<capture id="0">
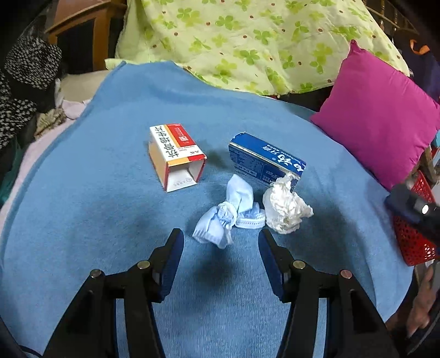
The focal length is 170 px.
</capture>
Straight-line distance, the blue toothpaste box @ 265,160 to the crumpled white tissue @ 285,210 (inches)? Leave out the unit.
2.3

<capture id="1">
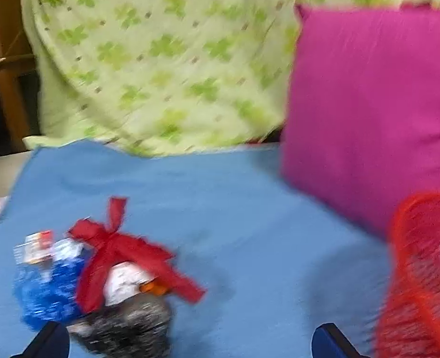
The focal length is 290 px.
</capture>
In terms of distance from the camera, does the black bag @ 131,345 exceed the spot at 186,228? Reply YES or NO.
NO

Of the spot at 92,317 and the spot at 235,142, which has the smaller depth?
spot at 92,317

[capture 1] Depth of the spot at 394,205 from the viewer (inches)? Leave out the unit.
13.8

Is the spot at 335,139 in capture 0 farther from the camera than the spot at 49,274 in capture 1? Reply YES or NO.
YES

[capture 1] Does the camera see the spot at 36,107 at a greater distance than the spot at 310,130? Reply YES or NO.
YES

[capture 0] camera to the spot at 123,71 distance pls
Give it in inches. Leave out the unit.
14.6

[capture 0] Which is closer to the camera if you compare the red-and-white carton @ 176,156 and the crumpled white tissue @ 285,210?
crumpled white tissue

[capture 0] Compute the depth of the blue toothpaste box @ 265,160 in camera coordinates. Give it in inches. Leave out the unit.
6.9

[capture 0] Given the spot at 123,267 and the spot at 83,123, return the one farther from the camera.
spot at 83,123

